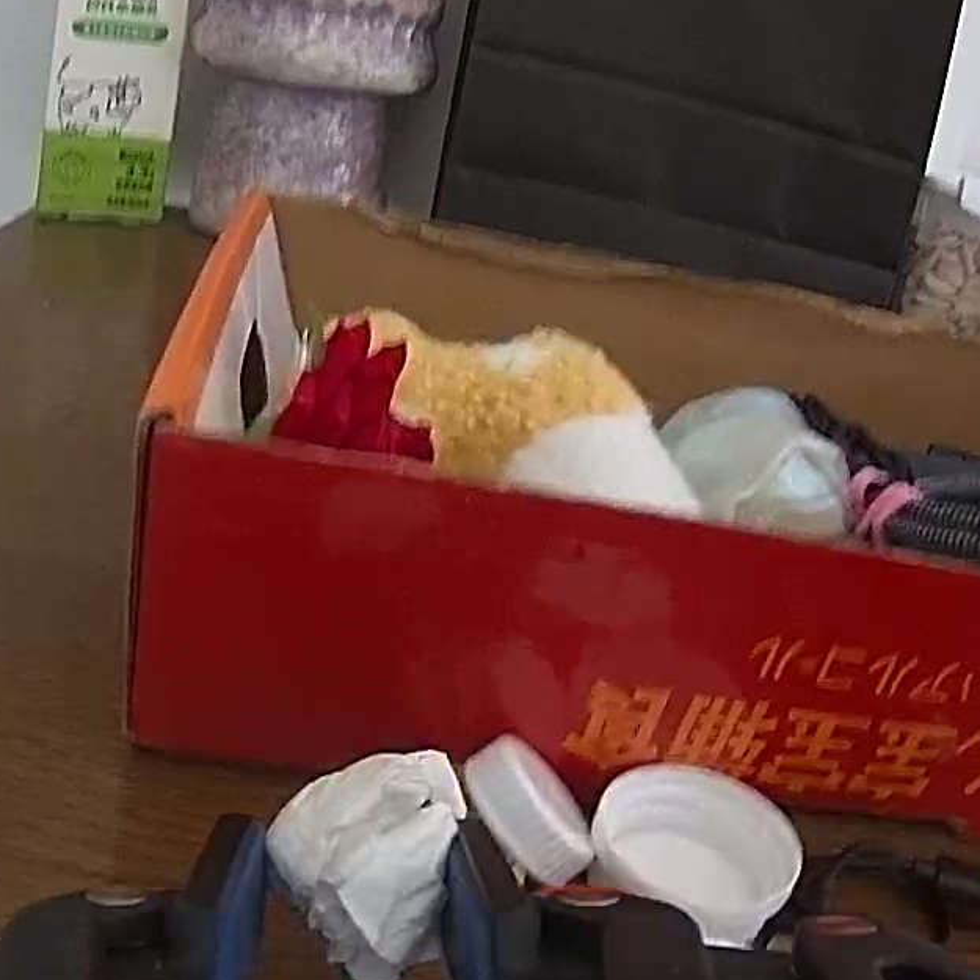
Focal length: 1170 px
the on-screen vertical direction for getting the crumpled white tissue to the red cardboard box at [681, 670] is up
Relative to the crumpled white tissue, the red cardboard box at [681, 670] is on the right in the image.
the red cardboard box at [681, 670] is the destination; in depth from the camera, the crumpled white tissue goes farther
